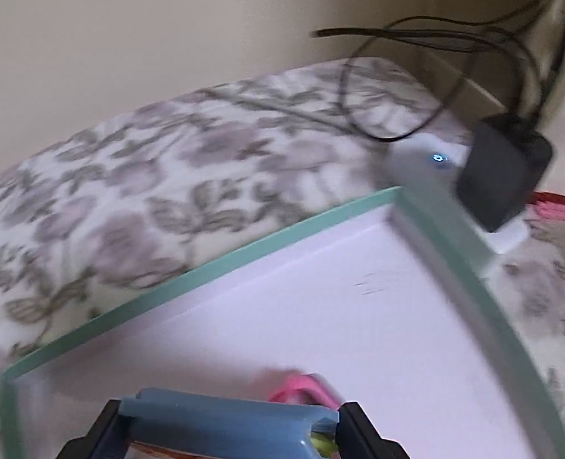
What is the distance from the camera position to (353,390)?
16.8 centimetres

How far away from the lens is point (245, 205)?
0.848 feet

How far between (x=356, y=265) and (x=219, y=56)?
12.11 inches

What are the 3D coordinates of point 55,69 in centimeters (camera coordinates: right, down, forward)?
(-24.8, -20.9, 31.5)

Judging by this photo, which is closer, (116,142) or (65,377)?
(65,377)

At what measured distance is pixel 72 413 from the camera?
16.2cm

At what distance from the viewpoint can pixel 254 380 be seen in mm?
174

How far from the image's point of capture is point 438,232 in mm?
199

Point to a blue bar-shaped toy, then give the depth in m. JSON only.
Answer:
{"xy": [223, 429], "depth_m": 0.085}

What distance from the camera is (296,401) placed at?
0.165m

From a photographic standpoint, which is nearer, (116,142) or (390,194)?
(390,194)

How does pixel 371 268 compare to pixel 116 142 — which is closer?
pixel 371 268

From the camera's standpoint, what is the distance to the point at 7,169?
35.9 cm

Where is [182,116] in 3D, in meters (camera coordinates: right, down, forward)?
(-0.102, -0.127, 0.353)

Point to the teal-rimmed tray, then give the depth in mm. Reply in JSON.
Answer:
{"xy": [498, 322], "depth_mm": 166}

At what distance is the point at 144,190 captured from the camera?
0.922 ft

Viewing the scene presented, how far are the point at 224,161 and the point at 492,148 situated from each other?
208mm

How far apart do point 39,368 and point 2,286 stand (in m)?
0.123

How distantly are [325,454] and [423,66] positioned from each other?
21.71 inches

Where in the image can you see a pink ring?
(309,389)
